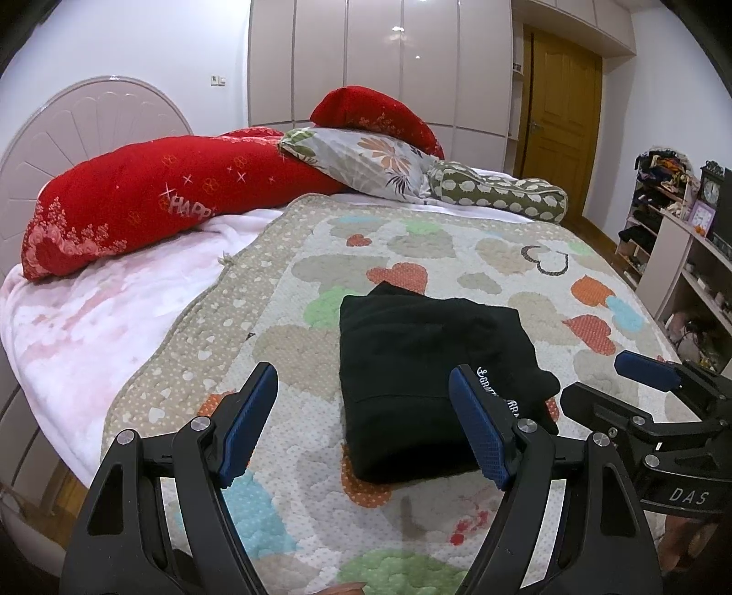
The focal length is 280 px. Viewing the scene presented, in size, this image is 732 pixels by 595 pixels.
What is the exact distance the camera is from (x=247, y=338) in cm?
29.9

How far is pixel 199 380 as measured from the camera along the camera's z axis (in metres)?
0.238

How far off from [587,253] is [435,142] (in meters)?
0.711

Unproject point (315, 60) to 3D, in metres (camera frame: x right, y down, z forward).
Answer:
(-0.361, -1.844, 1.572)

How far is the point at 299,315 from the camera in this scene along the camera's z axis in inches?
13.27

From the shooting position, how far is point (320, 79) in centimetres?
167.6

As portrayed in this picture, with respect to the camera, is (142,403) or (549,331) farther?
(549,331)

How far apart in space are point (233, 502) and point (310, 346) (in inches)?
7.06

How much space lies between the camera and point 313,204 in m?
0.632

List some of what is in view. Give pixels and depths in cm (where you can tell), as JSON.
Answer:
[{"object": "floral pillow", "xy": [366, 160], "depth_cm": 65.9}, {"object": "green bolster", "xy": [499, 192], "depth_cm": 66.7}, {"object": "yellow door", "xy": [558, 105], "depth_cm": 179.4}, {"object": "pink blanket", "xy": [92, 311]}, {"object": "black pants", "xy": [412, 366], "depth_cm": 22.0}, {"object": "heart-patterned quilt", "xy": [481, 256], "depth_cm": 46.8}]

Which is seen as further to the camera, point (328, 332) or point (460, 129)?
point (460, 129)

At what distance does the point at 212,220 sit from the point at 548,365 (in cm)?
69.7

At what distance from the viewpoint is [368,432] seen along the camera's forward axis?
0.551ft

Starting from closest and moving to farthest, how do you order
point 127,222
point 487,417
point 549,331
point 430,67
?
point 487,417 → point 549,331 → point 127,222 → point 430,67

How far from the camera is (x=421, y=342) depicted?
242 mm

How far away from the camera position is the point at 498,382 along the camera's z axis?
0.701 feet

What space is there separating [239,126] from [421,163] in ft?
5.991

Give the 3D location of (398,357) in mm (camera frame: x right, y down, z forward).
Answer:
(29, 49, 229)
